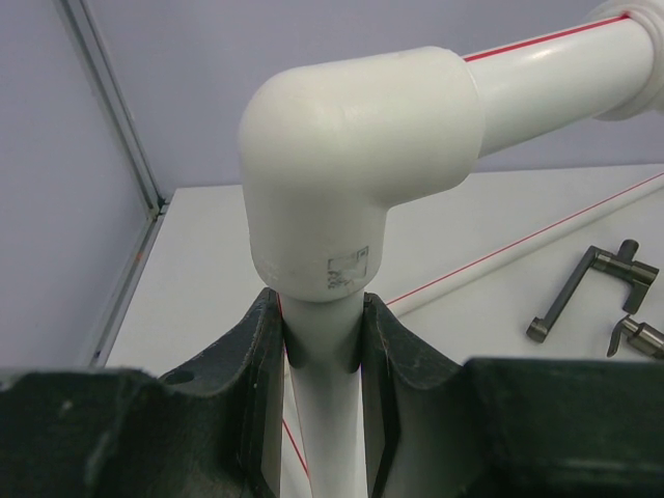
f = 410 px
Question: Along the viewing direction, how far away is the point at (300, 310) in cm?
Answer: About 11.2 cm.

Question: Tell me the distance from the viewpoint to the point at (383, 160). In cm, please.
Answer: About 8.5 cm.

Question: Which is closer to the camera if you compare the point at (569, 214) and the point at (241, 367)?
Answer: The point at (241, 367).

